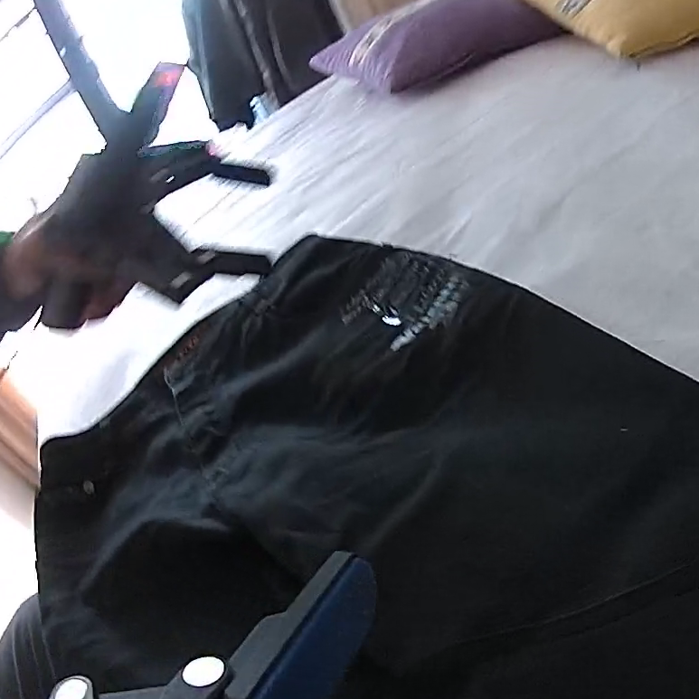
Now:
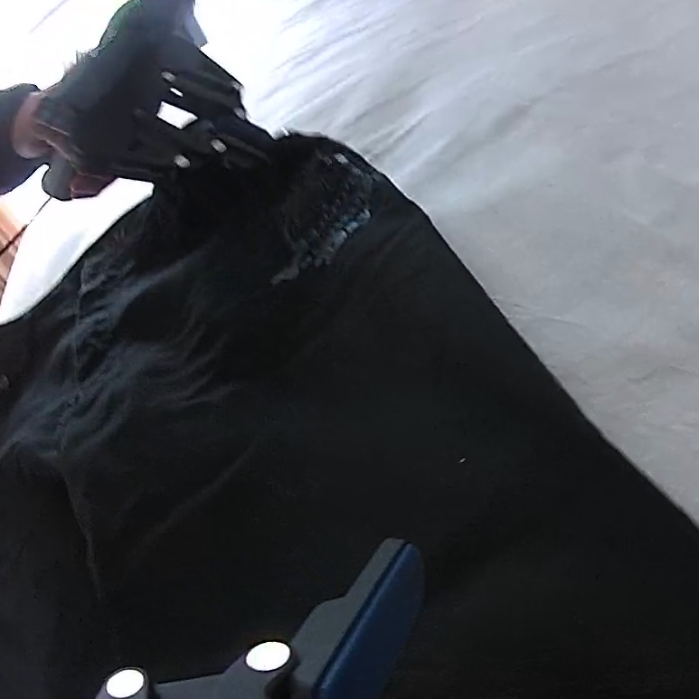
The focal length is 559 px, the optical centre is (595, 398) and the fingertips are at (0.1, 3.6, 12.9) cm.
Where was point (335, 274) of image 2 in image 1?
[456, 333]
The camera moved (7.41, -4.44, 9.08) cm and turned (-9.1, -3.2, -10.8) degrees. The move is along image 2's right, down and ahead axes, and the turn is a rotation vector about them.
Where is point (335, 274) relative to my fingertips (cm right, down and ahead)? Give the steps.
Same point in image 1: (456, 333)
Lens distortion: too large to triangulate
Depth ≈ 23.4 cm
Right of the camera ≈ -12.0 cm
Down from the camera ≈ -5.7 cm
From the fingertips = (right, down, depth) - fingertips = (-12.0, -5.7, 23.4) - (0.1, 3.6, 12.9) = (-12.1, -9.3, 10.5) cm
Would the fingertips close on that exact spot? no
